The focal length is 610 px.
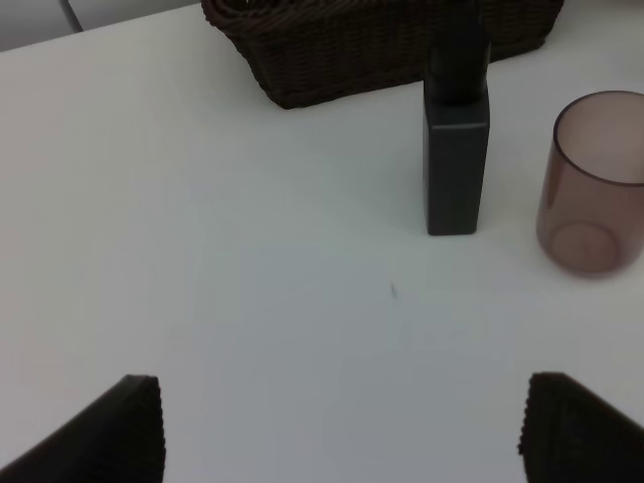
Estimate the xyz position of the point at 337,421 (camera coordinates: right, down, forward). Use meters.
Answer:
(0.010, 0.107, 0.359)

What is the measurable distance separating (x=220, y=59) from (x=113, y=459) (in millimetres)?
513

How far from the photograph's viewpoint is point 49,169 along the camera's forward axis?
0.503m

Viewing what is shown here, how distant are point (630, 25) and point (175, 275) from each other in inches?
17.11

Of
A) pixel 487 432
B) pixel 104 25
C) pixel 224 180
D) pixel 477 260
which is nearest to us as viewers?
pixel 487 432

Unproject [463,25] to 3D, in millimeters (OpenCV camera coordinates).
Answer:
(75, -113, 327)

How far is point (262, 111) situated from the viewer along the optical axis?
0.518 meters

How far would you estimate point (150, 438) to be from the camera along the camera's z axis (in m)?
0.105

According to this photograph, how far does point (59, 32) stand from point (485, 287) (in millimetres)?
519

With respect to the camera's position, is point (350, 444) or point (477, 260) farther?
point (477, 260)

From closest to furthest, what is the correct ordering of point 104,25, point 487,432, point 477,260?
point 487,432, point 477,260, point 104,25

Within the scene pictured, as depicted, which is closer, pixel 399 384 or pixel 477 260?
pixel 399 384

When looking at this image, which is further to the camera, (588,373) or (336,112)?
(336,112)

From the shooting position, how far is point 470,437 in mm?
345

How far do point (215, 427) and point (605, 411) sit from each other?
0.304 m

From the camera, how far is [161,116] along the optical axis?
0.527 meters

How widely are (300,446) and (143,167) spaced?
26.1 cm

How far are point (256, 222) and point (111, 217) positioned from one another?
4.44 inches

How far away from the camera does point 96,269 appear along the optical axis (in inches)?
17.36

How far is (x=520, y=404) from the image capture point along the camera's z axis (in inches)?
13.89

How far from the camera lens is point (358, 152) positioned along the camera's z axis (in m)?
0.480

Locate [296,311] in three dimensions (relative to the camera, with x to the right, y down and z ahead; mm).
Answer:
(-17, 49, 404)

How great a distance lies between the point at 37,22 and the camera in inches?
25.21
